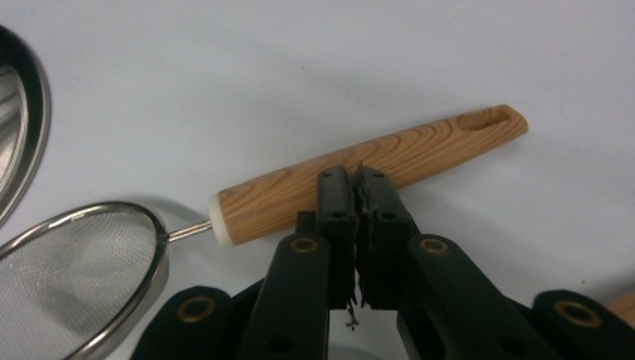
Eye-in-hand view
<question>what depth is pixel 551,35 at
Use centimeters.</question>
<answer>15.0 cm</answer>
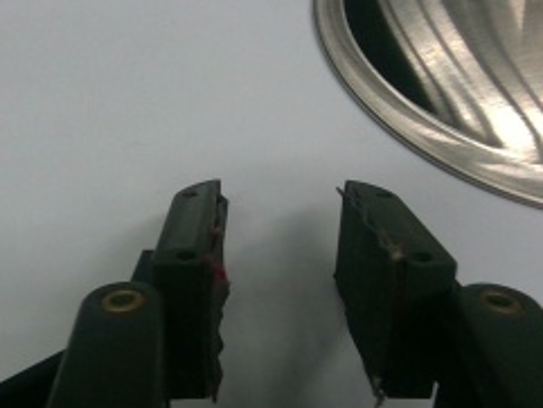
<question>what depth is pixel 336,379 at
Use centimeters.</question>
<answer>10.2 cm</answer>
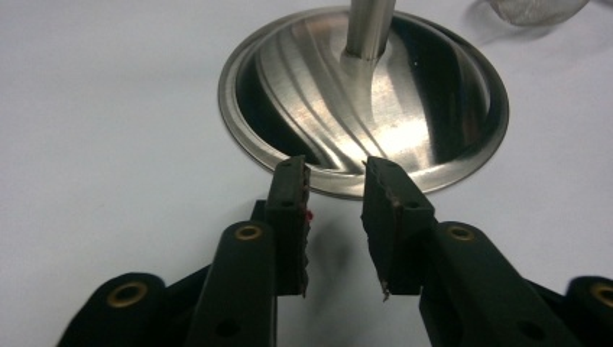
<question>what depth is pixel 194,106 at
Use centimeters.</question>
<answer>16.0 cm</answer>
